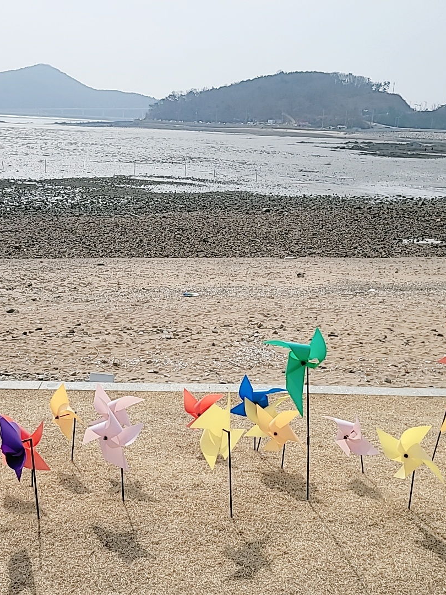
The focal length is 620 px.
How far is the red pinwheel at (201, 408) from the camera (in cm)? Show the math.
Edge pixels: (183, 396), (222, 396)
Physical size ≈ 31.6 cm
Size in the image = 222 − 183 = 39 px
Depth = focal length × physical size ÷ size in the image = 620 × 31.6 ÷ 39 = 502.4 cm
